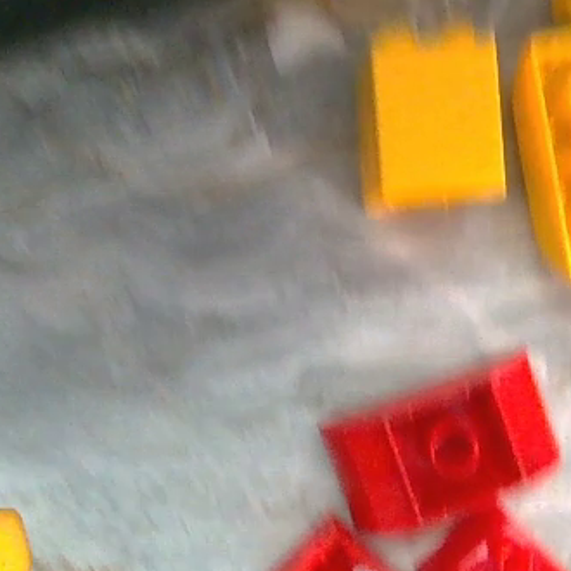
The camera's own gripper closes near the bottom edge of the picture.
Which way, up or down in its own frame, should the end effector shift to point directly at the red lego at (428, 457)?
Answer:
down
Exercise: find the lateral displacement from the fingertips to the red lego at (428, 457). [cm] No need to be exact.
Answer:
right: 3
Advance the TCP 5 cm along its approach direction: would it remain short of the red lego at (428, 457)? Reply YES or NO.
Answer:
YES.
